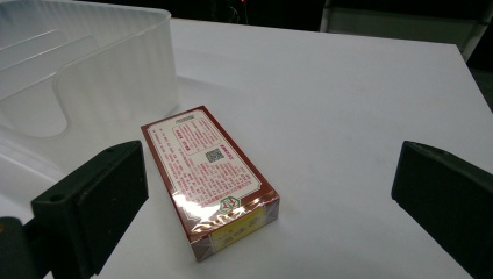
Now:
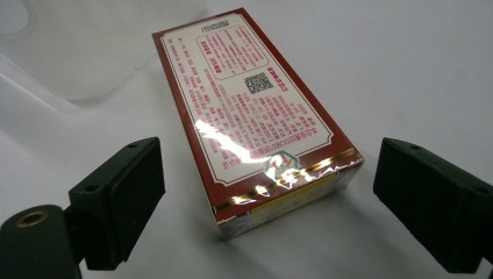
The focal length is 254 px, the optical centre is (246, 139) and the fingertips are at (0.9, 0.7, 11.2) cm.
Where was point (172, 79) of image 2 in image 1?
[157, 156]
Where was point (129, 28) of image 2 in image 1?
[124, 123]
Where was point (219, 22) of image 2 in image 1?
[187, 116]
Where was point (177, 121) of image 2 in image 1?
[161, 184]
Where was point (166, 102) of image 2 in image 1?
[152, 172]
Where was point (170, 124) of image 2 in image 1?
[155, 188]
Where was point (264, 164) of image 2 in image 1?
[218, 205]
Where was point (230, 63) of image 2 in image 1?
[196, 143]
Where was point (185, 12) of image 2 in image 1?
[162, 109]
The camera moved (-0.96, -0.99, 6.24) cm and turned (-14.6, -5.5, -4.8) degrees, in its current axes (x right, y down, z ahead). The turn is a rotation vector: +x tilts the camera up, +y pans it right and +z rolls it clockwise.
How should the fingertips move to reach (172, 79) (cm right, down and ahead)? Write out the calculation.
Same point in image 1: (157, 156)
Lens distortion: small
Corrected for the turn = (157, 156) rotated by (14.6, 5.5, 4.8) degrees = (184, 85)
Shift in x = 184 - 172 = 12 px
Pixels from centre = 184 - 246 = -62 px
Depth = (focal length * move right - pixels from centre * move ahead) / shift = (254 * (-0.96) - (-62) * 6.24) / 12 = (-243.84 - (-386.88)) / 12 = 143.04 / 12 = 11.9 cm
Right of the camera = (x - centre x) * depth / focal length = (172 - 246) * 11.9 / 254 = -3.5 cm
Down from the camera = (y - centre y) * depth / focal length = (79 - 139) * 11.9 / 254 = -2.8 cm
From the fingertips = (right, down, depth) - fingertips = (-3.5, -2.8, 11.9) - (0.9, 0.7, 11.2) = (-4.4, -3.5, 0.7) cm
Would closing now pinch that exact spot? no
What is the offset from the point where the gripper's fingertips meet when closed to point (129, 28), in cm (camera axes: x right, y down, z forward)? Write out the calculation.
Same point in image 1: (124, 123)
Lens distortion: small
Corrected for the turn = (124, 123) rotated by (14.6, 5.5, 4.8) degrees = (152, 48)
Shift in x = 152 - 129 = 23 px
Pixels from centre = 152 - 246 = -94 px
Depth = (focal length * move right - pixels from centre * move ahead) / shift = (254 * (-0.96) - (-94) * 6.24) / 23 = (-243.84 - (-586.56)) / 23 = 342.72 / 23 = 14.9 cm
Right of the camera = (x - centre x) * depth / focal length = (129 - 246) * 14.9 / 254 = -6.9 cm
Down from the camera = (y - centre y) * depth / focal length = (28 - 139) * 14.9 / 254 = -6.5 cm
From the fingertips = (right, down, depth) - fingertips = (-6.9, -6.5, 14.9) - (0.9, 0.7, 11.2) = (-7.8, -7.2, 3.7) cm
Would closing now pinch that exact spot? no
